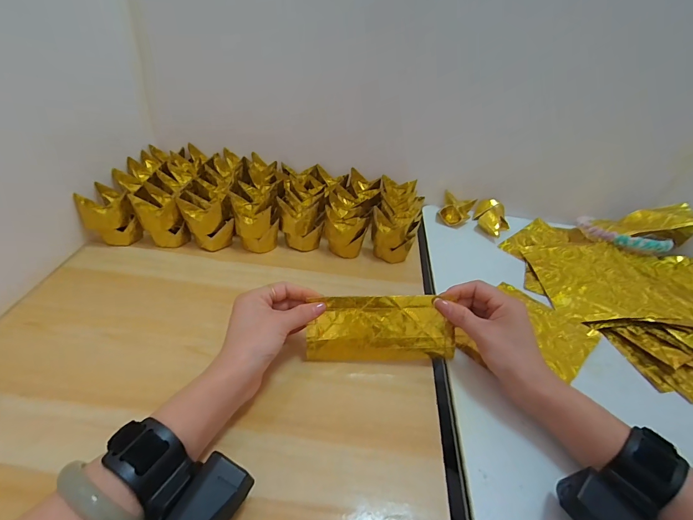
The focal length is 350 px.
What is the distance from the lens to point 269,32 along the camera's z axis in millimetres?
801

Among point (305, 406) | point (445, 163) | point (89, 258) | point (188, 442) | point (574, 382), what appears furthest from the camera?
point (445, 163)

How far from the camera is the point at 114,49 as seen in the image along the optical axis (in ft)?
1.960

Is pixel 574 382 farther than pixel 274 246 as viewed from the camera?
No

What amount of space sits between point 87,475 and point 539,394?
0.328m

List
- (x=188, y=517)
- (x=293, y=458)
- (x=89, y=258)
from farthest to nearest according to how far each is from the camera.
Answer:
(x=89, y=258) → (x=293, y=458) → (x=188, y=517)

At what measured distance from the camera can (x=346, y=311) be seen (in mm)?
348

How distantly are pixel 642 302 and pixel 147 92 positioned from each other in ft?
2.799

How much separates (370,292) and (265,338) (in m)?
0.192

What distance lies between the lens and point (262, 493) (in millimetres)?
263

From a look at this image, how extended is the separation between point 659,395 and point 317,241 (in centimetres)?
42.7

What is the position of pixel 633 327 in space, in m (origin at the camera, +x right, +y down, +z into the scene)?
(0.342, 0.080, 0.414)

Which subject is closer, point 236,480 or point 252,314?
point 236,480

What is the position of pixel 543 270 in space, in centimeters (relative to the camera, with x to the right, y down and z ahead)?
(27.6, 1.5, 48.7)

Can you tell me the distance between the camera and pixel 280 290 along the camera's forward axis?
0.338m

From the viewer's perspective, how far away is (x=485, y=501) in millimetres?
265

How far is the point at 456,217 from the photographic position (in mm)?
580

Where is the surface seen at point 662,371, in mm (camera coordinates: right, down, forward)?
(343, 121, 377)

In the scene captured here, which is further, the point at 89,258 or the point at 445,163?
the point at 445,163

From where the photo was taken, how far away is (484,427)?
0.312 m

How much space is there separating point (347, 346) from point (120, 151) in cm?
57.3

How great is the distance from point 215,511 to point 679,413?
1.424 feet

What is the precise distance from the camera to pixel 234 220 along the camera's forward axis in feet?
1.539
